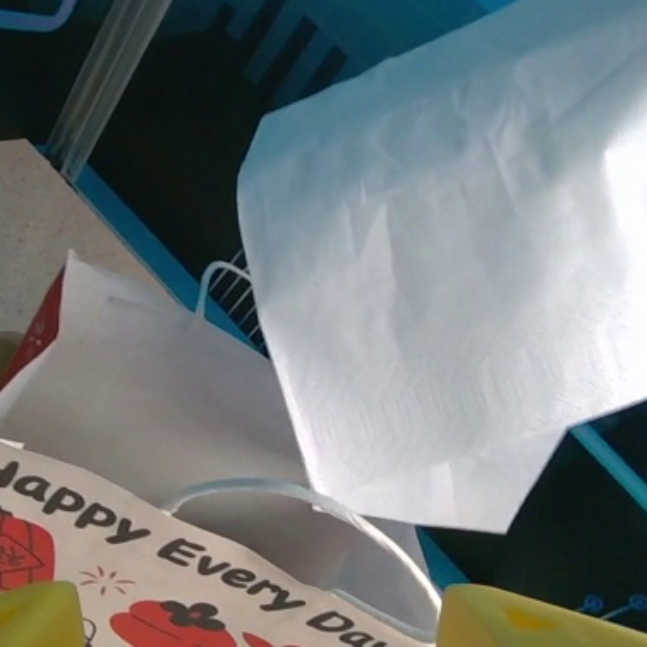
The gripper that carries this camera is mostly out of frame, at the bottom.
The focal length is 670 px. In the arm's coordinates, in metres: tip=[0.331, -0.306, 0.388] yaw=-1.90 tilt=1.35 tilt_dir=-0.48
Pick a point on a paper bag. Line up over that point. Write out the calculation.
Paper bag: at (515, 230)
Where the gripper would land: below the image
Error right in the image ≈ 0.071 m
Error up in the image ≈ 0.129 m
Image right, in the arm's axes = (cos(yaw), sin(yaw)) = (cos(-1.90), sin(-1.90)) = (-0.323, -0.946)
Image up, in the arm's axes = (-sin(yaw), cos(yaw)) = (0.946, -0.323)
Move = error right × image right + error up × image up = 0.071 × (-0.323, -0.946) + 0.129 × (0.946, -0.323) = (0.099, -0.109) m
New position = tip + move = (0.331, -0.306) + (0.099, -0.109) = (0.430, -0.415) m
Length of the move = √(0.099² + (-0.109)²) = 0.147 m
Lined up already (within 0.02 m)? 0.147 ≥ 0.02, so no
